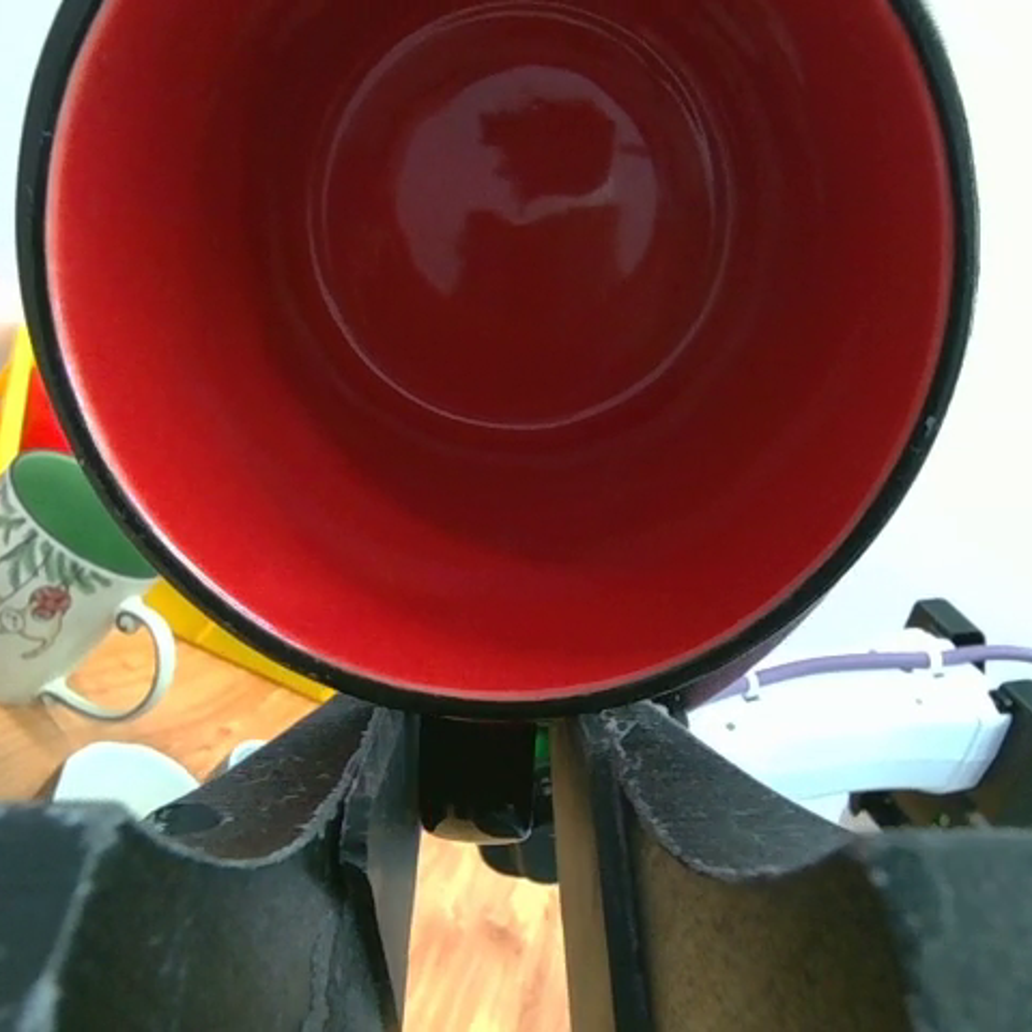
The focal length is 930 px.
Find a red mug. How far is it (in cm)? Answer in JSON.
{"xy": [502, 269], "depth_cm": 14.6}
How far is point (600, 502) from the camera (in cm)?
13.7
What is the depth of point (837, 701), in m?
0.391
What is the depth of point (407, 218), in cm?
14.4
